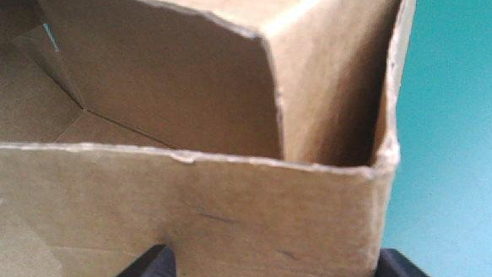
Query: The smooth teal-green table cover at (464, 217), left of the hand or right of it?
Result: Right
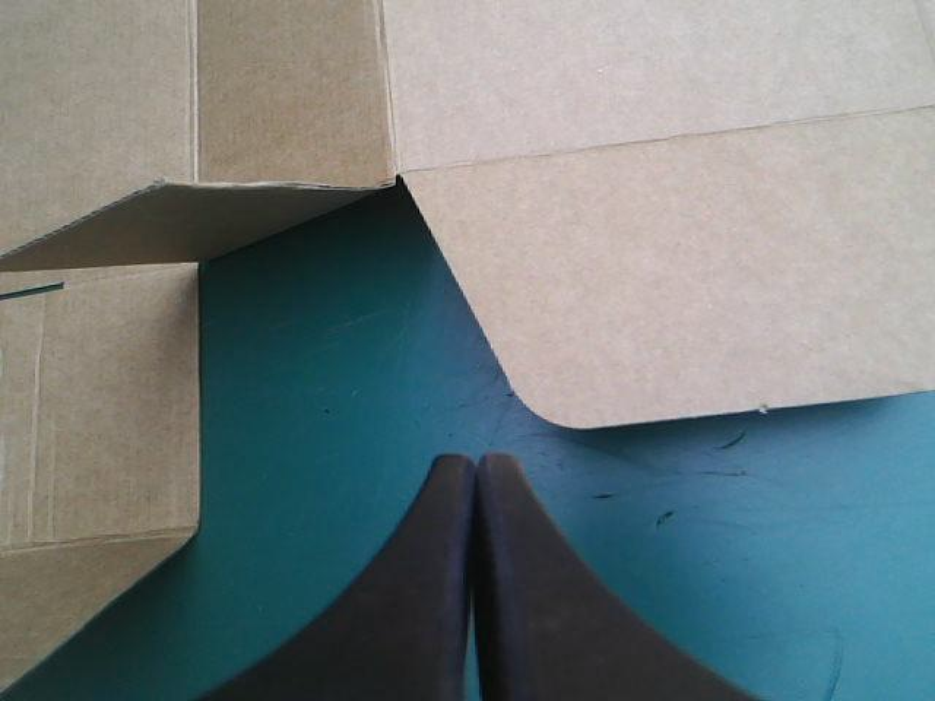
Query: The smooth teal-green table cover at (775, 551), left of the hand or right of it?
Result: Right
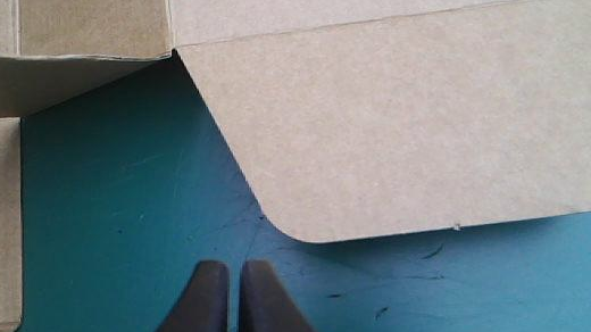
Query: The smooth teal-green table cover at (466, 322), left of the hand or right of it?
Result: Right
